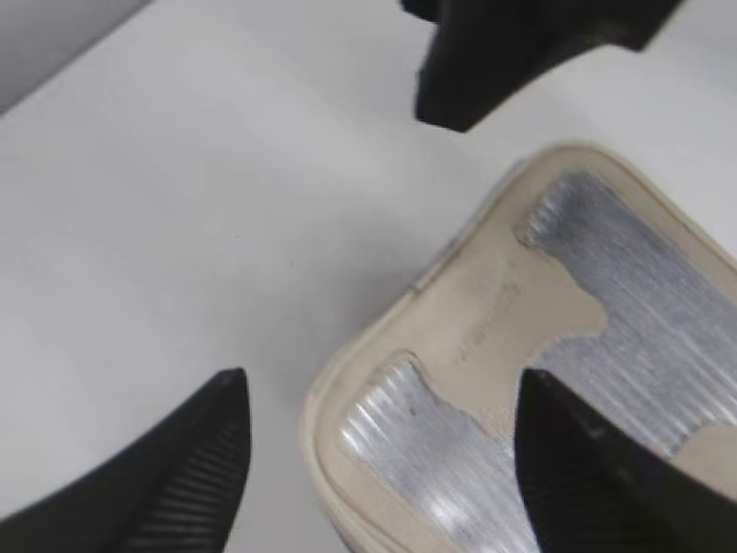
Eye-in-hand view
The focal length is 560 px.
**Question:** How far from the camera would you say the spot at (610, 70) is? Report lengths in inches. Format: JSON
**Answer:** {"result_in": 16.7}

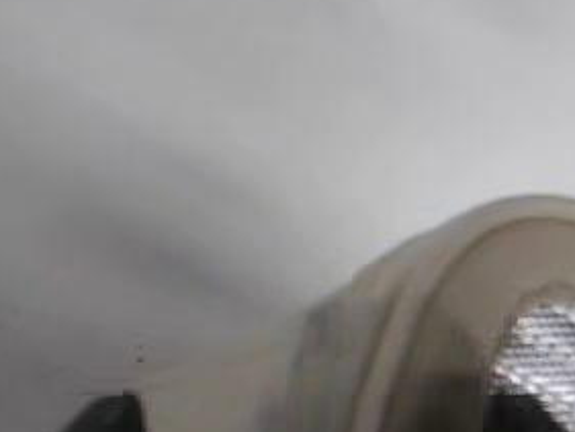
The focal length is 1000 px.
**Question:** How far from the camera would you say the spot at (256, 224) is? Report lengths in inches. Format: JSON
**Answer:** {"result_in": 11.0}

